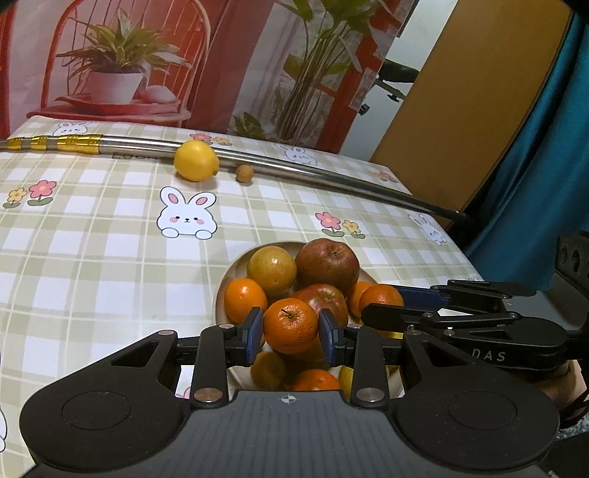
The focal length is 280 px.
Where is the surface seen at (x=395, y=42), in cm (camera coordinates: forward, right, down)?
(91.3, 48.3, -92.8)

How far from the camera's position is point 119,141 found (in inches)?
12.57

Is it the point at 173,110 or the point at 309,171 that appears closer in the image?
the point at 309,171

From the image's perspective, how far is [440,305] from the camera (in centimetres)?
19.0

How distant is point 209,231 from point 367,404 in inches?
10.71

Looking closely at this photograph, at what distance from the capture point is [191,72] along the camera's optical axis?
1.759ft

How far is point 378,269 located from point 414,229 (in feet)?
0.622

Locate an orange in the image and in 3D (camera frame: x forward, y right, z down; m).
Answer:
(290, 325), at (0.137, 0.001, 0.040)

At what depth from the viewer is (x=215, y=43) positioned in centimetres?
50.0

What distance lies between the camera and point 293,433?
0.156 feet

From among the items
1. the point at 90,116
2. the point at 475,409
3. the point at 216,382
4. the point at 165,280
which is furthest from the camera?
the point at 90,116

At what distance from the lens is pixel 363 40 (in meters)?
0.594

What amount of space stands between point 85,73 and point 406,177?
0.889m

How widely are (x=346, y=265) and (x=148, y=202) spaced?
234mm

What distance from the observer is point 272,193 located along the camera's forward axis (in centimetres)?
40.0

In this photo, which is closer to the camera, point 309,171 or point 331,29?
point 309,171

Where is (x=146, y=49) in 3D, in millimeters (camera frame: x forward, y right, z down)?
(438, -326, -454)

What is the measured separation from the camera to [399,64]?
31.31 inches
